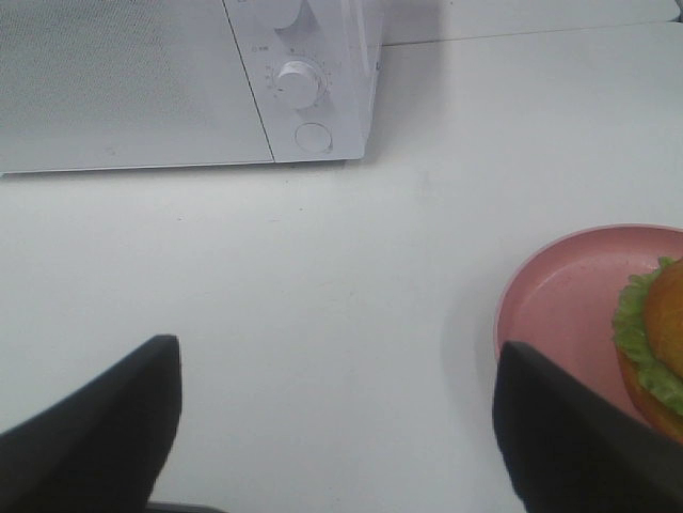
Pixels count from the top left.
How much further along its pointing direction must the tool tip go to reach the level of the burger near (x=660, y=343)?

Roughly 5.6 inches.

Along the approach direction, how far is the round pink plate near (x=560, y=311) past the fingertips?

About 9.2 inches, forward only.

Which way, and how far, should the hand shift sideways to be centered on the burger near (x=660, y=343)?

Should be 6.7 inches to the right.

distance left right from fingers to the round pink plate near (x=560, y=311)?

My estimate is 6.3 inches to the right.

